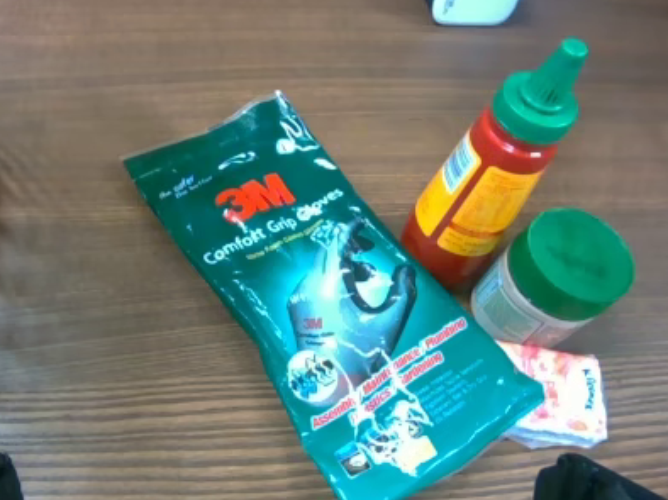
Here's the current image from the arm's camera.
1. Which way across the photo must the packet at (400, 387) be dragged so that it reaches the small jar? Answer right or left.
right
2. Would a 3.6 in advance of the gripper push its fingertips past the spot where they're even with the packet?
no
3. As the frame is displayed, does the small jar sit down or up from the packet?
up
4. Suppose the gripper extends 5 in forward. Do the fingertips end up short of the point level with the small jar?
yes
